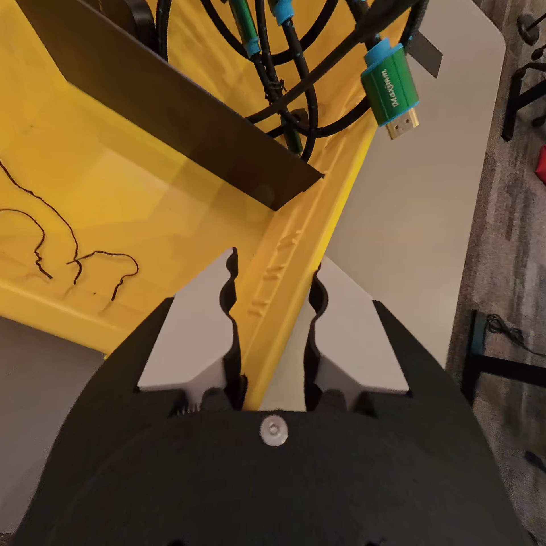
From the camera's point of view, is the spot at pixel <529, 75> or the spot at pixel <171, 345> farther away? Reply in plain English.
The spot at pixel <529, 75>, it's more distant.

How far apart are the spot at pixel <45, 361> and the spot at pixel <508, 439> in real space, point to point? Reply in plain English.
I'd say 2.10 m.

Of the two, the spot at pixel <508, 439> and the spot at pixel <45, 361>, which one is farther back? Reply in plain English.
The spot at pixel <508, 439> is deeper.

For this image, determine the depth of the spot at pixel <519, 333>. Reply in plain English.
Around 1.39 m.

Where along the depth axis is the spot at pixel <509, 136>, counting from the camera? Reply in plain English.
About 1.57 m from the camera.

From the camera, how far is the spot at pixel <181, 229>? Reply in plain English.
Around 0.19 m.

